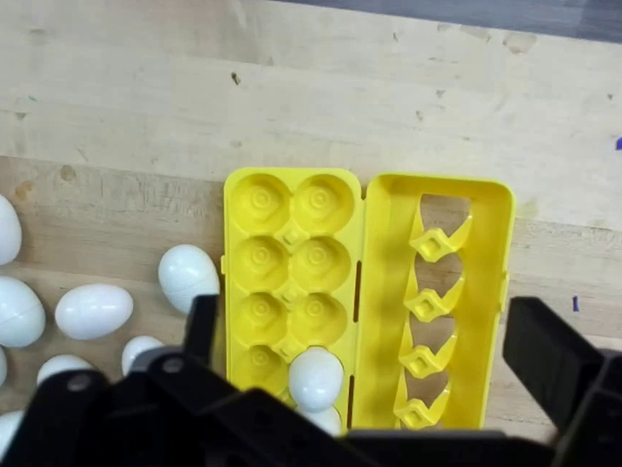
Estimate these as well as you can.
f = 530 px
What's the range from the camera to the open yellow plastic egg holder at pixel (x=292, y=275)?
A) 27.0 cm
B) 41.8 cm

B

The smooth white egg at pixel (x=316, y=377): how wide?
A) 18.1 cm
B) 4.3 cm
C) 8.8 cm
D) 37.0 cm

B

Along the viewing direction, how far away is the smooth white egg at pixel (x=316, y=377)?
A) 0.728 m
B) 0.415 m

B

